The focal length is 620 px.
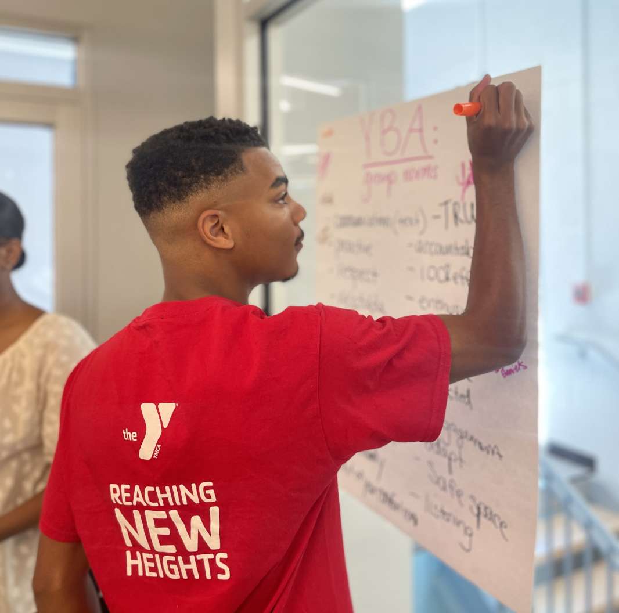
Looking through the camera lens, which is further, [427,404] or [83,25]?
[83,25]

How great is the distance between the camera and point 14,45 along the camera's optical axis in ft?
4.10

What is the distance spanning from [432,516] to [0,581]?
80 centimetres

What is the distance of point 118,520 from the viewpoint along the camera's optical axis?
75 centimetres

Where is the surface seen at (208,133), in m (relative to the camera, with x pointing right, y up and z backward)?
(-0.12, 0.21, -0.75)

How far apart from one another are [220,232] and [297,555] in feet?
1.32

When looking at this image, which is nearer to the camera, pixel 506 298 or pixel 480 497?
pixel 506 298

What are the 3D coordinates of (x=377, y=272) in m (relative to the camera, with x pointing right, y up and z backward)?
(0.13, 0.06, -1.17)

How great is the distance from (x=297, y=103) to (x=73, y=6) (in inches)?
29.9

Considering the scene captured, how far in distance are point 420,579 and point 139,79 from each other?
194 centimetres

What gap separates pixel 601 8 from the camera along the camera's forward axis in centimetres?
253

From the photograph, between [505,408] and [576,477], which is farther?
[576,477]

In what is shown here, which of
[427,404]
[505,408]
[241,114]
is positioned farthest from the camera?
[241,114]

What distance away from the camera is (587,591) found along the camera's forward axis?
2355 millimetres

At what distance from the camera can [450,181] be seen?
3.17ft

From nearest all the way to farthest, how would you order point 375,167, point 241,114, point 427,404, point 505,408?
point 427,404, point 505,408, point 375,167, point 241,114

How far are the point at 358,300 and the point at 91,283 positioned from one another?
61 cm

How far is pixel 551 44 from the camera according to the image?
2.02 m

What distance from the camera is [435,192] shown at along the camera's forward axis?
39.4 inches

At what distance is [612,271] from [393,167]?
2228 mm

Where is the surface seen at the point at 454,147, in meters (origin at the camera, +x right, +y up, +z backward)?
(0.22, 0.24, -0.94)

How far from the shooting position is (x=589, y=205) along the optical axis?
2887 millimetres

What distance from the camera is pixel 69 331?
1.14 metres
